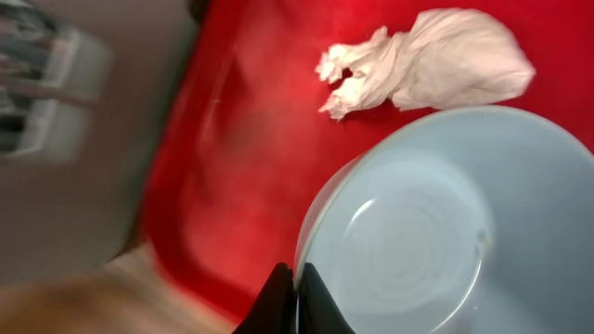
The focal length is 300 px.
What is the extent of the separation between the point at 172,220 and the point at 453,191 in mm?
152

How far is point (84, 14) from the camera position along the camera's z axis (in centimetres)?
12.2

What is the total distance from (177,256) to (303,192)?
84 millimetres

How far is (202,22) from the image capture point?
6.79 inches

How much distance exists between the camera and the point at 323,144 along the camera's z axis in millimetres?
165

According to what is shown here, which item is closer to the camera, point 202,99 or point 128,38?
point 128,38

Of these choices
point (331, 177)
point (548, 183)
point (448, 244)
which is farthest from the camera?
point (331, 177)

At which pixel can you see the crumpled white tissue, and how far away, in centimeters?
(436, 60), 12.4 centimeters

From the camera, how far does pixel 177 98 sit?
0.171m

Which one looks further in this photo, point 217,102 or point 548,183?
point 217,102

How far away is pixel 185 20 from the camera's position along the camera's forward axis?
0.166 metres

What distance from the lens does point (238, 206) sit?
0.174 m

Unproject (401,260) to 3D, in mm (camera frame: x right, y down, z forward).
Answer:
(46, 41, 129)

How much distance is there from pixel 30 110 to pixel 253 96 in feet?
0.332

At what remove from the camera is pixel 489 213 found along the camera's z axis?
12.6 cm

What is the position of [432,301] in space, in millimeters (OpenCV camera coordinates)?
(62, 61, 133)

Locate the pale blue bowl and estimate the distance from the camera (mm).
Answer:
(436, 231), 128 mm

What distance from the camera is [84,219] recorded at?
160 millimetres

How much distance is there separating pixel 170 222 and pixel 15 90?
9.6 centimetres
